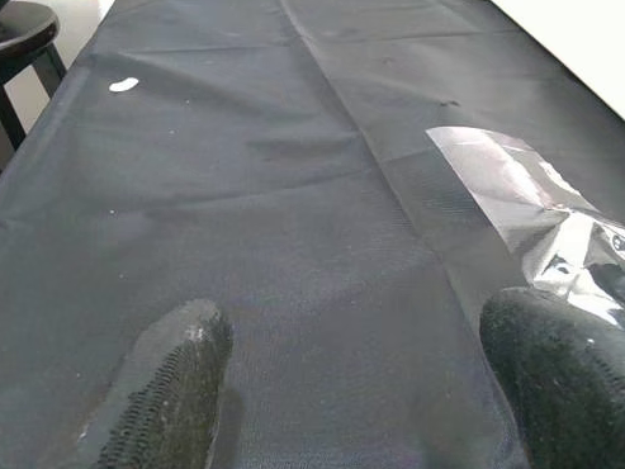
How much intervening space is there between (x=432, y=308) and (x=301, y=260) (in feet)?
0.196

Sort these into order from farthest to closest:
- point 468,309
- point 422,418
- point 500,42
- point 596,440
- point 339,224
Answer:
point 500,42, point 339,224, point 468,309, point 422,418, point 596,440

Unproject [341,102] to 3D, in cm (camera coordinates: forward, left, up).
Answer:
(35.1, -1.9, 8.9)

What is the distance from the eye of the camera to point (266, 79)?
0.384 metres

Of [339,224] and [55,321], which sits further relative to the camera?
[339,224]

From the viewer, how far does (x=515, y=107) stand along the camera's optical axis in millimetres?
338

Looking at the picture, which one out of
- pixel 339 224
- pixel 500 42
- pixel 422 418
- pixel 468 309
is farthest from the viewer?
pixel 500 42

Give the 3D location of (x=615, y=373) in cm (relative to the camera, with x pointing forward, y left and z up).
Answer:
(6.7, -4.0, -1.9)

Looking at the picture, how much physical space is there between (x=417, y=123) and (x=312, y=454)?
0.229 meters

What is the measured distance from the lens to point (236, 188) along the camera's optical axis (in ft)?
0.886

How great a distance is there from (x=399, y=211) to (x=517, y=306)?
15.9cm

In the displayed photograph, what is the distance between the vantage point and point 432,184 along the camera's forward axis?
267mm

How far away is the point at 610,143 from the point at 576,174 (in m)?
0.046

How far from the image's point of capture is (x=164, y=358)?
7.7cm

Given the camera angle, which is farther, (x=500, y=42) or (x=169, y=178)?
(x=500, y=42)

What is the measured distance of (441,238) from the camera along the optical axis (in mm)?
230

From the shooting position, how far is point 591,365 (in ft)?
0.228

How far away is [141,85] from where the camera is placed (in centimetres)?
37.7

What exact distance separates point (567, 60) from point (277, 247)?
1.014 feet

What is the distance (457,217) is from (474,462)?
0.122m

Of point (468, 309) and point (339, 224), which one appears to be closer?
point (468, 309)

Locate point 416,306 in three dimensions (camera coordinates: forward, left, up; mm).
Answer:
(198, -40, -28)

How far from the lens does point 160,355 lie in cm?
7.8
